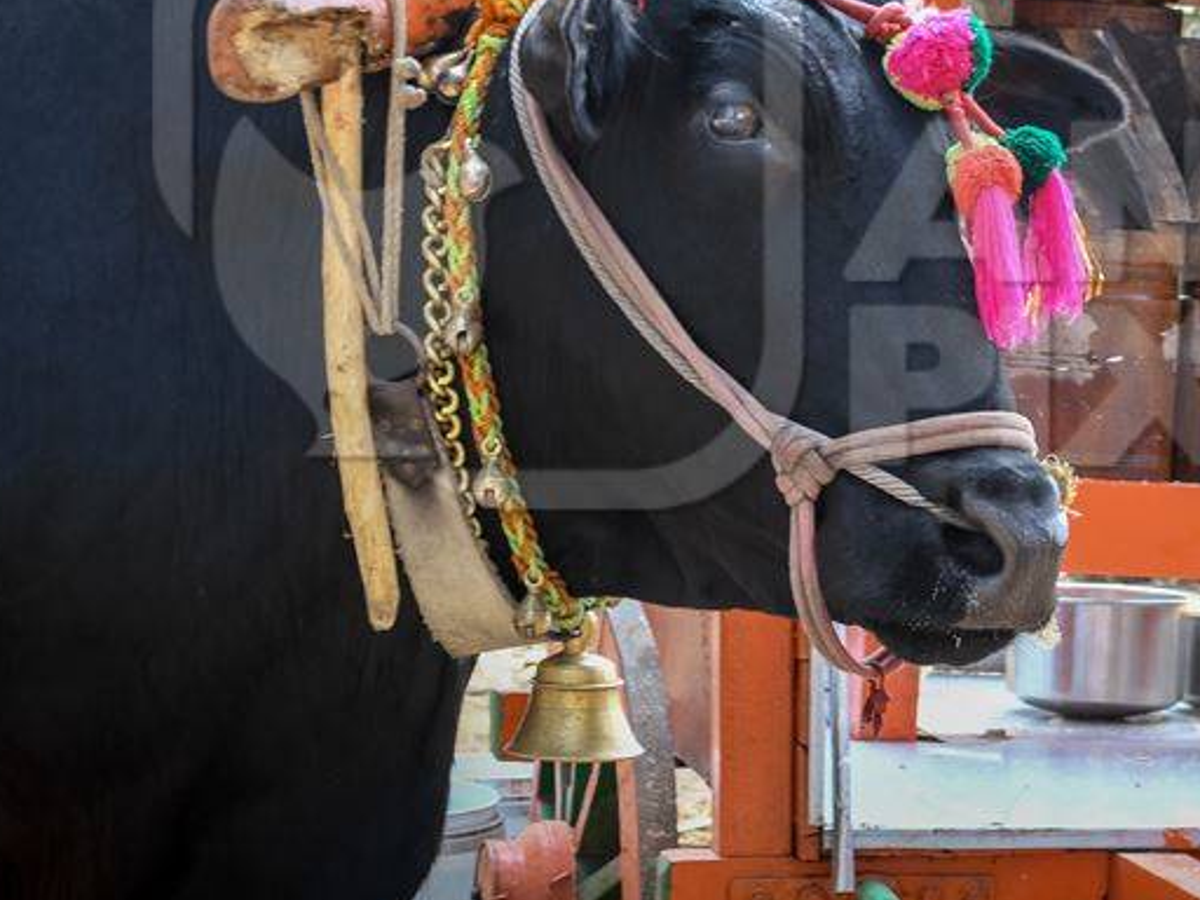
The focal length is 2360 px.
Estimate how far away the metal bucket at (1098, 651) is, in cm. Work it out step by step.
Edges: (1008, 653), (1188, 653)
Real size ≈ 35.5 cm
Apparent size = 1188 - 1008 = 180 px
Depth = focal length · real size / apparent size = 2360 · 35.5 / 180 = 465.4 cm
